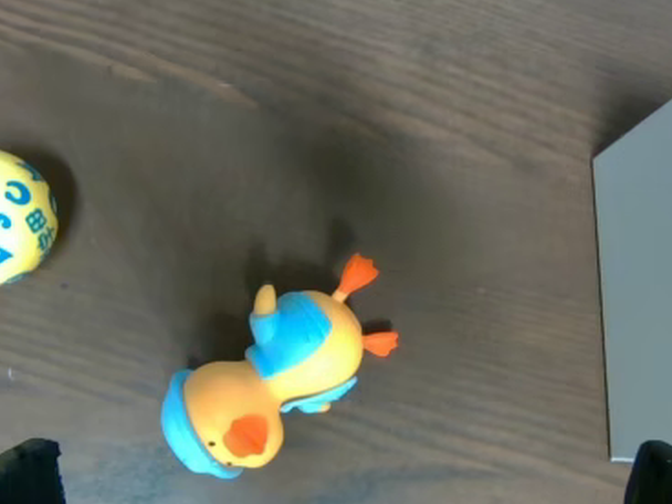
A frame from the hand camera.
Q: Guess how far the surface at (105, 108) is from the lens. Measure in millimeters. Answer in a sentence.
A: The distance between the lens and the surface at (105, 108) is 336 millimeters.
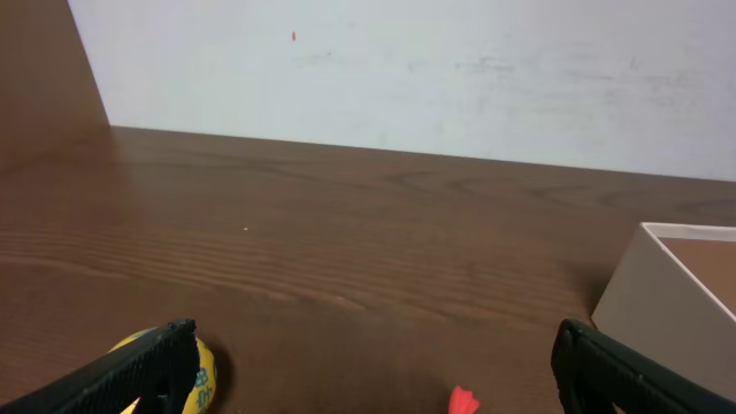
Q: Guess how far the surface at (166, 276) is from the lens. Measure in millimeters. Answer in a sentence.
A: The distance between the lens and the surface at (166, 276) is 342 millimeters.
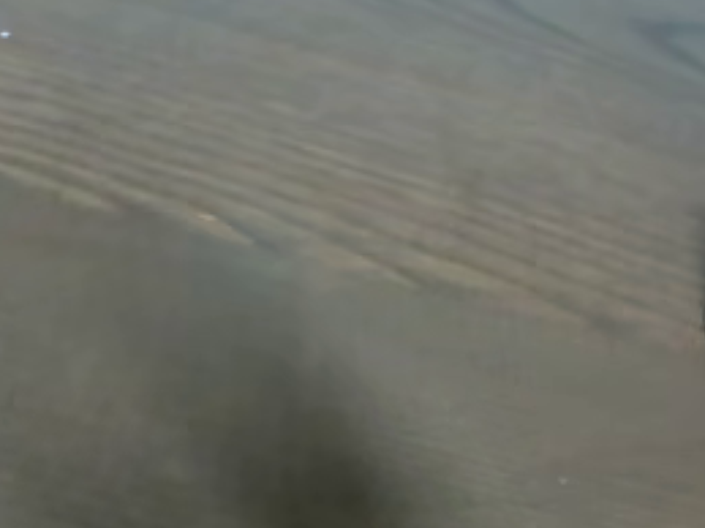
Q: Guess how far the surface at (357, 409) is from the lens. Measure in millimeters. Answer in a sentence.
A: The distance between the lens and the surface at (357, 409) is 357 millimeters.
